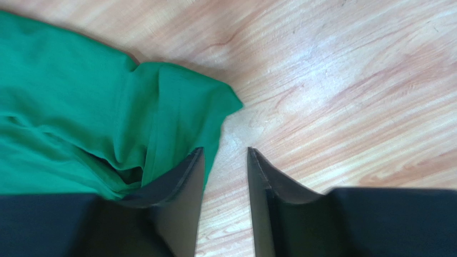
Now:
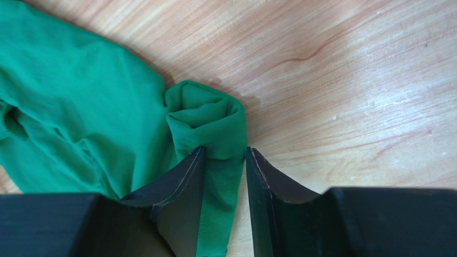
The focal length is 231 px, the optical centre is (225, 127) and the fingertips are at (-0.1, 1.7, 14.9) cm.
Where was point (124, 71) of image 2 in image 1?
[79, 54]
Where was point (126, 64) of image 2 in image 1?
[83, 47]
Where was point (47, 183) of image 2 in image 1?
[7, 175]
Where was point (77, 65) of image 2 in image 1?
[25, 52]
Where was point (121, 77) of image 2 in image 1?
[77, 59]
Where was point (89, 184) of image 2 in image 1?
[59, 161]
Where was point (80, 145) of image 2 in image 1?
[41, 129]
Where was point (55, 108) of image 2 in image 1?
[5, 97]
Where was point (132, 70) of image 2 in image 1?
[90, 53]
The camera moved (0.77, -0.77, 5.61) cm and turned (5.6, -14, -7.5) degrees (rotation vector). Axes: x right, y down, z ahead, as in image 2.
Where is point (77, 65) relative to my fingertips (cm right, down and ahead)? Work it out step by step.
Same point in image 1: (25, 52)
Lens distortion: small
Without the rotation = (25, 52) rotated by (-5.6, 14, 7.5) degrees = (119, 68)
Parallax in x = 119 − 77 = 42 px
Pixels from centre = 119 − 225 = -106 px
Depth = (focal length × move right − pixels from centre × move ahead) / parallax = (231 × 0.77 − (-106) × 5.61) / 42 = (177.87 − (-594.66)) / 42 = 772.53 / 42 = 18.4 cm
Right of the camera = (x − centre x) × depth / focal length = (77 − 225) × 18.4 / 231 = -11.8 cm
Down from the camera = (y − centre y) × depth / focal length = (65 − 127) × 18.4 / 231 = -4.9 cm
Offset = (right, down, depth) − fingertips = (-11.8, -4.9, 18.4) − (-0.1, 1.7, 14.9) = (-11.7, -6.6, 3.5) cm
Between the fingers? no
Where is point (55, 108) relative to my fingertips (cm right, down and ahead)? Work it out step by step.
Same point in image 1: (5, 97)
Lens distortion: small
Without the rotation = (5, 97) rotated by (-5.6, 14, 7.5) degrees = (99, 103)
Parallax in x = 99 − 55 = 44 px
Pixels from centre = 99 − 225 = -126 px
Depth = (focal length × move right − pixels from centre × move ahead) / parallax = (231 × 0.77 − (-126) × 5.61) / 44 = (177.87 − (-706.86)) / 44 = 884.73 / 44 = 20.1 cm
Right of the camera ≈ -15.0 cm
Down from the camera ≈ -1.7 cm
Offset = (right, down, depth) − fingertips = (-15.0, -1.7, 20.1) − (-0.1, 1.7, 14.9) = (-14.9, -3.4, 5.2) cm
Between the fingers? no
